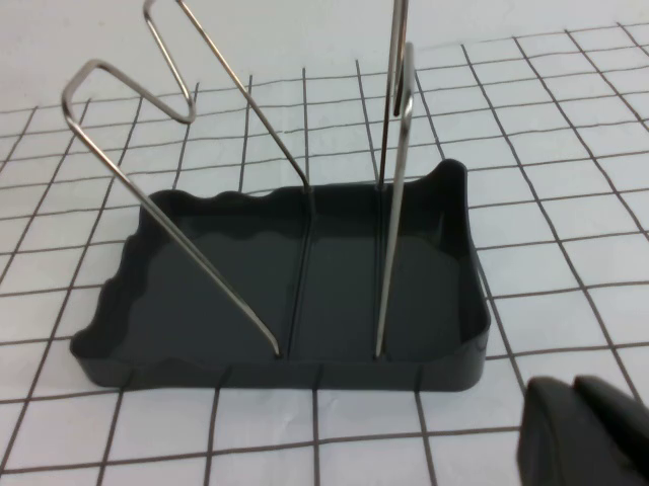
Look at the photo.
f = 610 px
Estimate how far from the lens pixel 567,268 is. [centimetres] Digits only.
36.1
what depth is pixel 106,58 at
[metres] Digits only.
0.550
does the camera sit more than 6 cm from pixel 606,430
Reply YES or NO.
YES
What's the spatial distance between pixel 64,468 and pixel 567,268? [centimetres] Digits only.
28.7
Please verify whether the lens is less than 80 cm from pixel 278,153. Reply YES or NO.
YES
